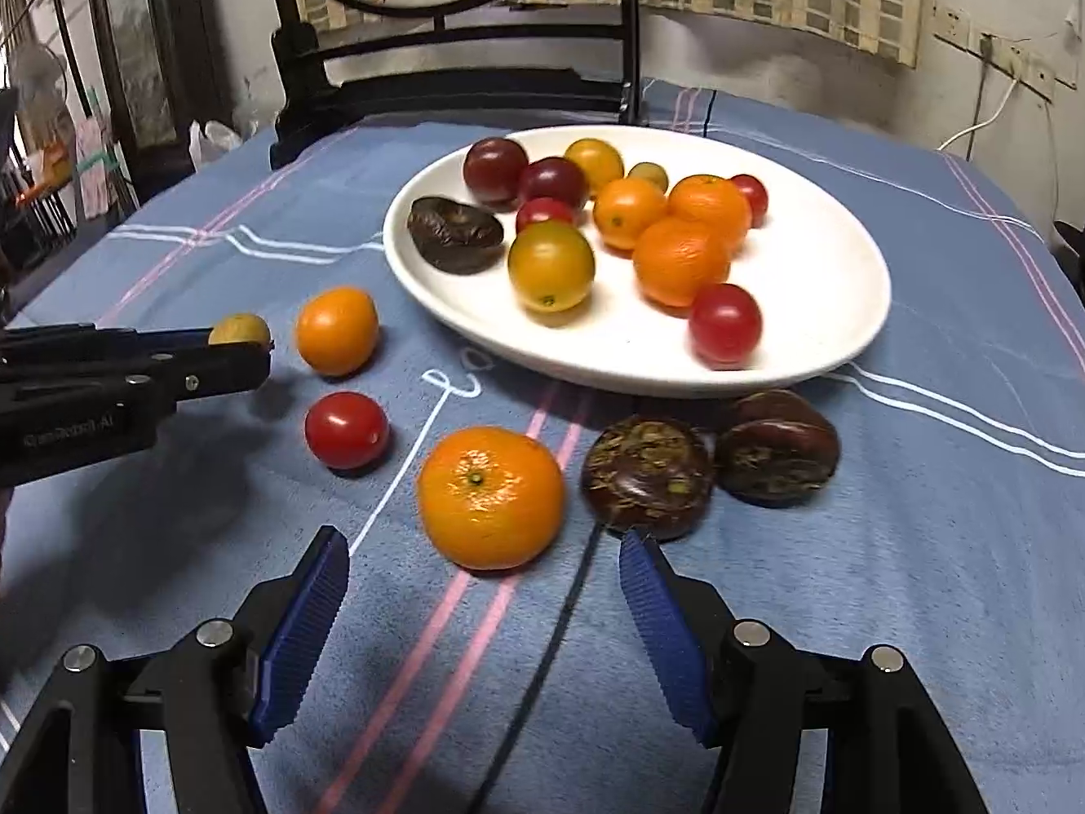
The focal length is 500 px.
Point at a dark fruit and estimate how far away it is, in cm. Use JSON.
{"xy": [648, 474], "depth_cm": 14.3}
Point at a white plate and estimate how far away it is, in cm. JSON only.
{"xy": [816, 275], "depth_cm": 21.7}
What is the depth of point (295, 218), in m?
0.334
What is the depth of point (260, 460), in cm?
18.7
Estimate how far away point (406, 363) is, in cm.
21.3
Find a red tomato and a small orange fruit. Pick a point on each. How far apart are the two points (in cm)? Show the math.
Red tomato: at (344, 426), depth ≈ 16.7 cm
Small orange fruit: at (489, 488), depth ≈ 13.4 cm
Offset in the image plane ≈ 5.2 cm
Depth offset = 16.7 − 13.4 = 3.3 cm
Total distance = √(offset in the image plane² + depth offset²) = √(5.2² + 3.3²) = 6.2 cm
